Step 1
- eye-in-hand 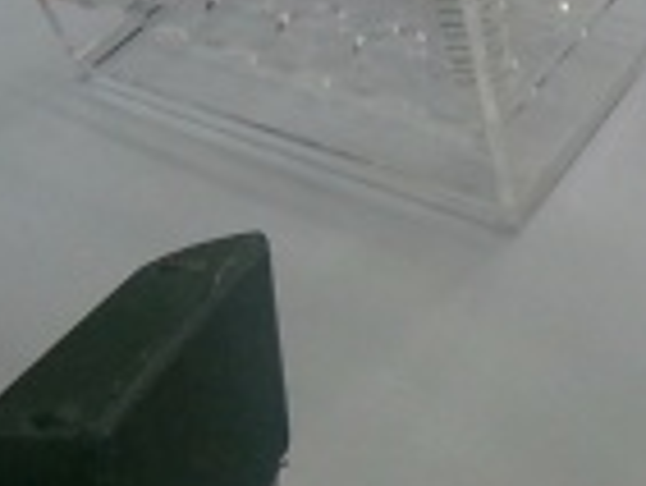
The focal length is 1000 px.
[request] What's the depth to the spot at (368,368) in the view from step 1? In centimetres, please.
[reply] 22.2
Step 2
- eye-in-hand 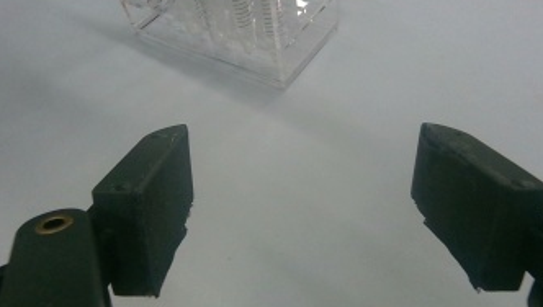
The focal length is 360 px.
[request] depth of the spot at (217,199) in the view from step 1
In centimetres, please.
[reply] 27.3
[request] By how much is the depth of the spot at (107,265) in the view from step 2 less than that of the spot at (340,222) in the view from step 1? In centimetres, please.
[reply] 18.3
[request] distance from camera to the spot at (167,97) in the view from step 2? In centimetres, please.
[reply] 25.5
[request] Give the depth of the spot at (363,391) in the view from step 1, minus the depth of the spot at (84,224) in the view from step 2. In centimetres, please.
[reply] 14.9
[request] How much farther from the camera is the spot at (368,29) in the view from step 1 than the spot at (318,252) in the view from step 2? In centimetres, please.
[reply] 5.6
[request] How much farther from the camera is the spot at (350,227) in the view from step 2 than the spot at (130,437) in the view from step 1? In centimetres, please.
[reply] 10.8
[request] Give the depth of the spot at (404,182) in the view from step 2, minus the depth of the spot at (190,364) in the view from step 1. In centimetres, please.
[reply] 11.2
